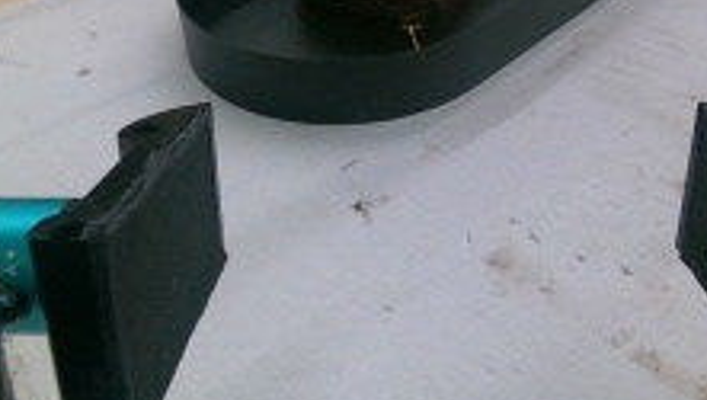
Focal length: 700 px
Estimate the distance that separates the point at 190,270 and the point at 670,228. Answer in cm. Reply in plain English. Measured point to point, the point at 190,270 and the point at 670,228 are 18.2 cm apart.
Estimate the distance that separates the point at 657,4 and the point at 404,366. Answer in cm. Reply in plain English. Measured point to point, the point at 657,4 and the point at 404,366 are 24.3 cm apart.
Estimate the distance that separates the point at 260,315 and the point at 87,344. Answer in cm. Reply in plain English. Measured point to point, the point at 260,315 and the point at 87,344 are 13.8 cm apart.
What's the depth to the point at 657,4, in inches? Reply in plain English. The point at 657,4 has a depth from the camera of 13.2 in.
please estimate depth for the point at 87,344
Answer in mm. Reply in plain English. From the lens, the point at 87,344 is about 76 mm away.
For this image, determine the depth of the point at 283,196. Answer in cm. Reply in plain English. From the viewpoint of this photo, the point at 283,196 is 24.9 cm away.
